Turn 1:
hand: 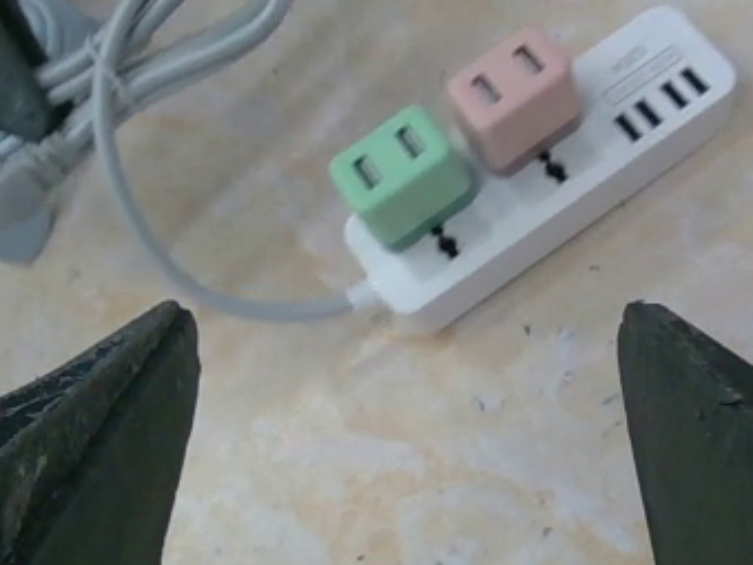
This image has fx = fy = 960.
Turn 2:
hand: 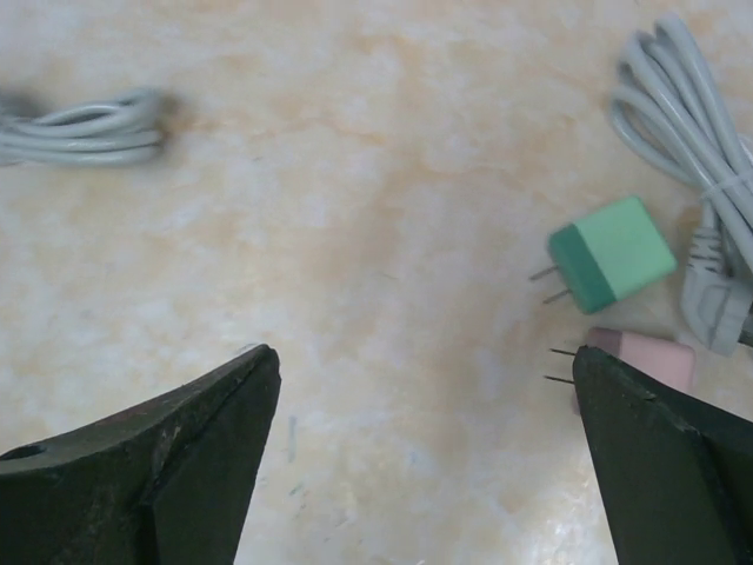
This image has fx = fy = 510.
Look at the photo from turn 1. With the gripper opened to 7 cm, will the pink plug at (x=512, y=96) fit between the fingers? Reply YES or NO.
YES
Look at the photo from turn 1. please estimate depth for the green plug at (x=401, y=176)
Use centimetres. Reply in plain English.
Looks like 32.2 cm.
